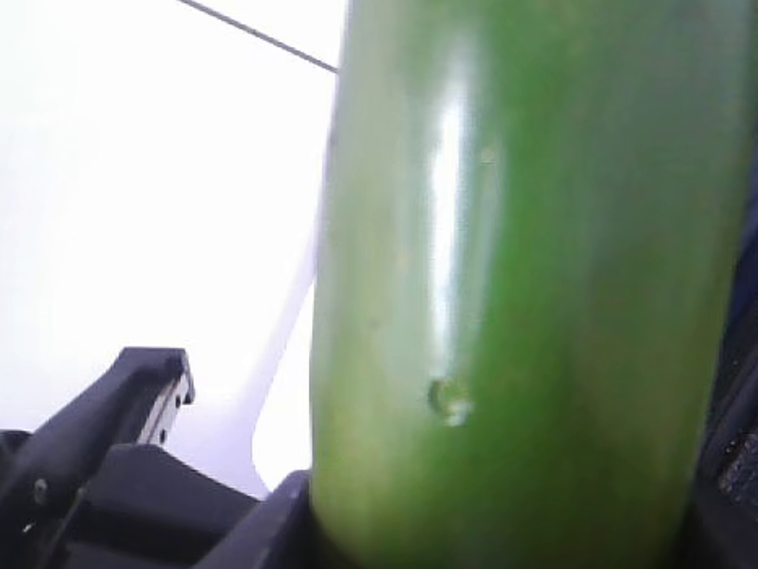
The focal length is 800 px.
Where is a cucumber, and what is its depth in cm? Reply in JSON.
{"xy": [535, 176], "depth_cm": 7.2}
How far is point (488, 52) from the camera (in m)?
0.070
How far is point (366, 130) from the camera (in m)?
0.078
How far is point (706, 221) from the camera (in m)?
0.079
